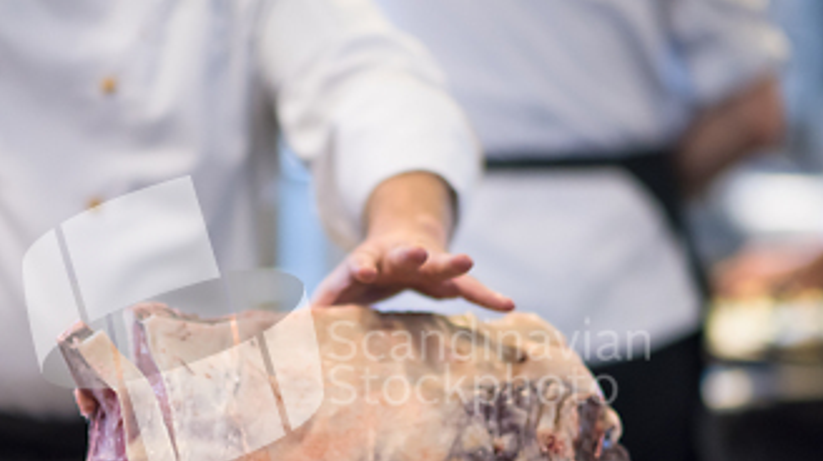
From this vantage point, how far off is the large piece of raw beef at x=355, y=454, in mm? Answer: 1339 mm
